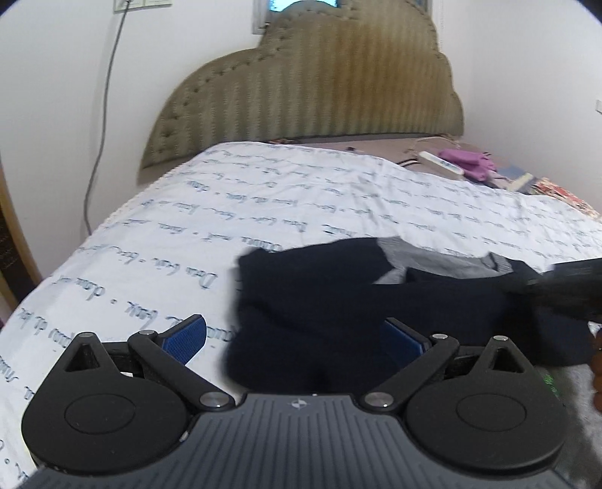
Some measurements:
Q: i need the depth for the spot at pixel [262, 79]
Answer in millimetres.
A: Roughly 753 mm from the viewpoint.
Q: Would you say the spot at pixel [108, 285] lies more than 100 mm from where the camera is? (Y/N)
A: Y
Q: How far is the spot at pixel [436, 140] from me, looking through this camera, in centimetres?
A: That's 135.4 cm.
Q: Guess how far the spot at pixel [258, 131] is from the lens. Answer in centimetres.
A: About 84.3 cm.
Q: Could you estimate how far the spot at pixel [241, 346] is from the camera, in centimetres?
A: 20.7 cm, roughly.
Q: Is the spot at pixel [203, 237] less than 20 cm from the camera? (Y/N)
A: N
